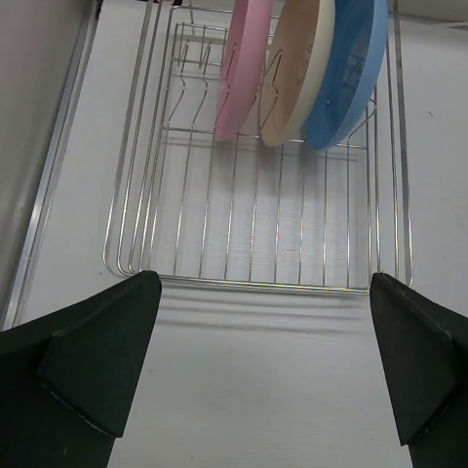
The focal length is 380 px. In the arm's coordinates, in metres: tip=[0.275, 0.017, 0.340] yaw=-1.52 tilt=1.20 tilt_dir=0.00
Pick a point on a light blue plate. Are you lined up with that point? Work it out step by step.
Light blue plate: at (360, 34)
Going straight down, the gripper lands at: (238, 333)
Error right in the image ≈ 0.111 m
Error up in the image ≈ 0.295 m
Image right, in the arm's axes = (cos(yaw), sin(yaw)) = (cos(-1.52), sin(-1.52)) = (0.051, -0.999)
Image up, in the arm's axes = (-sin(yaw), cos(yaw)) = (0.999, 0.051)
Move = error right × image right + error up × image up = 0.111 × (0.051, -0.999) + 0.295 × (0.999, 0.051) = (0.300, -0.096) m
New position = tip + move = (0.275, 0.017) + (0.300, -0.096) = (0.575, -0.079) m
Distance to move = √(0.300² + (-0.096)²) = 0.315 m
Lined up (within 0.02 m)? 0.315 ≥ 0.02, so no
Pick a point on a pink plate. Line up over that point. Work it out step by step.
Pink plate: at (248, 39)
Going straight down, the gripper lands at: (238, 333)
Error right in the image ≈ -0.006 m, ignoring height (the point only appears right of the landing spot because of the viewpoint)
Error up in the image ≈ 0.252 m
Image right, in the arm's axes = (cos(yaw), sin(yaw)) = (cos(-1.52), sin(-1.52)) = (0.051, -0.999)
Image up, in the arm's axes = (-sin(yaw), cos(yaw)) = (0.999, 0.051)
Move = error right × image right + error up × image up = -0.006 × (0.051, -0.999) + 0.252 × (0.999, 0.051) = (0.251, 0.019) m
New position = tip + move = (0.275, 0.017) + (0.251, 0.019) = (0.526, 0.036) m
Distance to move = √(0.251² + 0.019²) = 0.252 m
Already lined up (within 0.02 m)? 0.252 ≥ 0.02, so no
